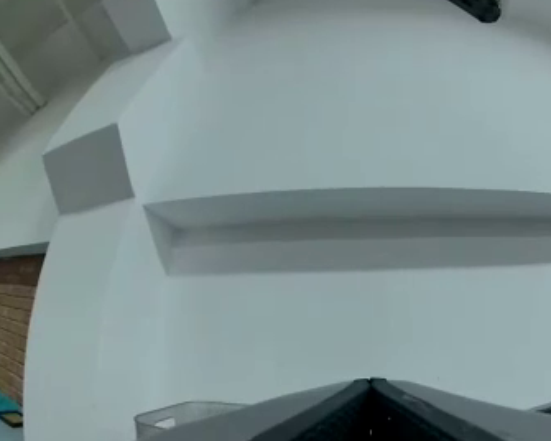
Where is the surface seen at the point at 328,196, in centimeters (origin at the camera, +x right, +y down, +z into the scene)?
(12.2, -5.8, 58.6)

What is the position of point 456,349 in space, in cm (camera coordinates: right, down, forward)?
(41.3, 30.6, 42.5)

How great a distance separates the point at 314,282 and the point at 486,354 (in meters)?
0.482

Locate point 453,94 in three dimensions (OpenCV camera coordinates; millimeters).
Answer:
(515, -426, 617)

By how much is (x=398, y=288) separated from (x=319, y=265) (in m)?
0.216

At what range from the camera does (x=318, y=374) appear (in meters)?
0.504

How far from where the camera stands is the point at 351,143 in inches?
23.76

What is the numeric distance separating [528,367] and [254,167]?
886mm

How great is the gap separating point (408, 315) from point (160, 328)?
2.231 feet

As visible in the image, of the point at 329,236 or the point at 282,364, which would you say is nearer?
the point at 282,364

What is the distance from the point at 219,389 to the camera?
55.3 centimetres

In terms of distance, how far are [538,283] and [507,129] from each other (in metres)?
0.475

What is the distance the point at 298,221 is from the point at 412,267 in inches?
13.33

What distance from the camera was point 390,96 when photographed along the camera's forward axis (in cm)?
66.5

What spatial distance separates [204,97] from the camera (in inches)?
35.41

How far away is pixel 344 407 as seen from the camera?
2.89 inches

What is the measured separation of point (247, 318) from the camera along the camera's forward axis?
62.4 centimetres

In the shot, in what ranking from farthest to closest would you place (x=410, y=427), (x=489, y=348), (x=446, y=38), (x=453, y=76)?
(x=446, y=38), (x=453, y=76), (x=489, y=348), (x=410, y=427)

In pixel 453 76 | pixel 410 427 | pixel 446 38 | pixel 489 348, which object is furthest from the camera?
pixel 446 38

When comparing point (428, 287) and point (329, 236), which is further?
point (329, 236)

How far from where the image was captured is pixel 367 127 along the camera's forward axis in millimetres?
619

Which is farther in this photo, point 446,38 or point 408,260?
point 446,38

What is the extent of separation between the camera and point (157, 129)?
2.522ft
